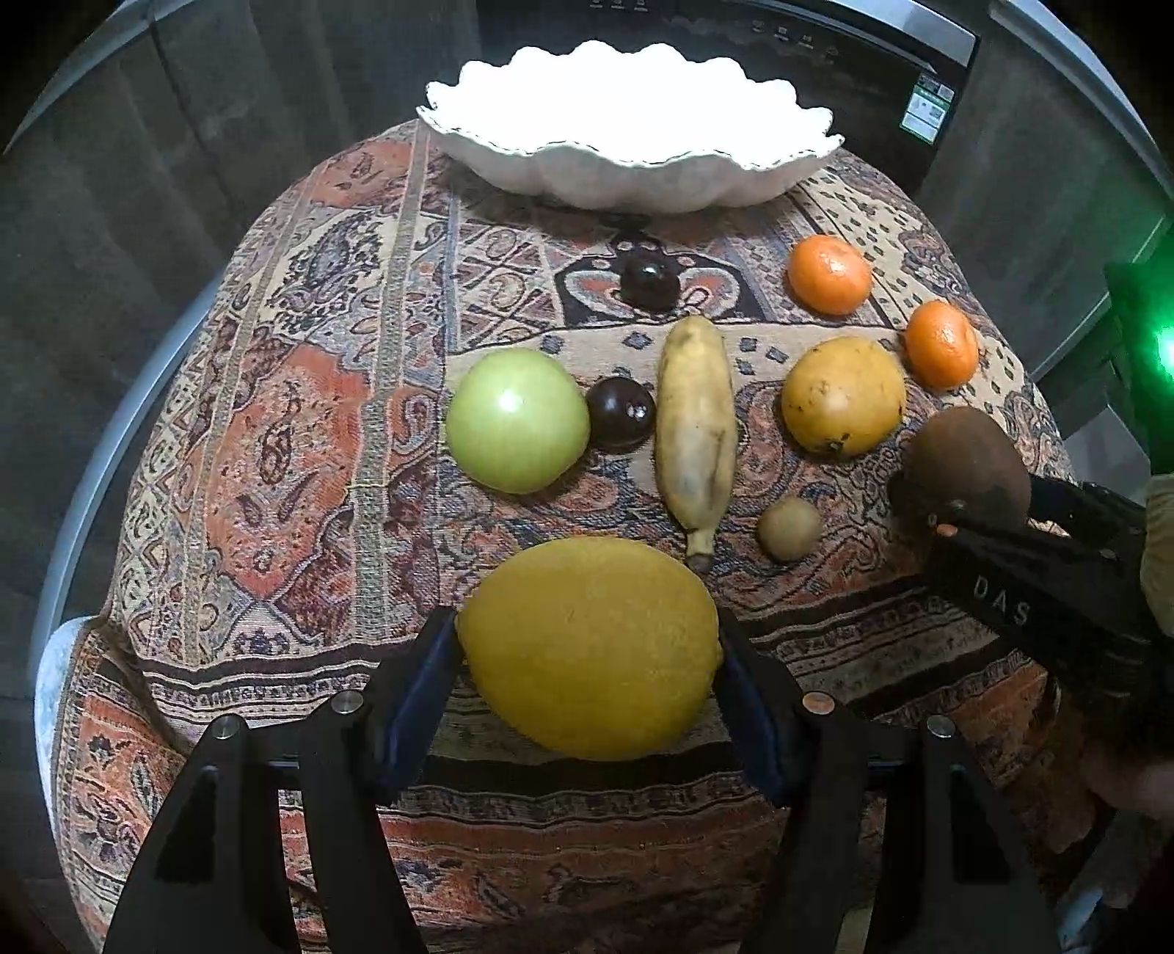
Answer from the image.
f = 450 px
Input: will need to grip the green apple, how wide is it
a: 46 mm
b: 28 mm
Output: a: 46 mm
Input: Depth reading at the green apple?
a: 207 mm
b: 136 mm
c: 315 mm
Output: b: 136 mm
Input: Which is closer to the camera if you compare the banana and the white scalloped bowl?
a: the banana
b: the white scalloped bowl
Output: a: the banana
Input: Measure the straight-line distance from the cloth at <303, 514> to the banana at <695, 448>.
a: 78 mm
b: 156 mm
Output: b: 156 mm
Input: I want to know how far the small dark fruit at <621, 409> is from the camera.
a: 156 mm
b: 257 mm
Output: a: 156 mm
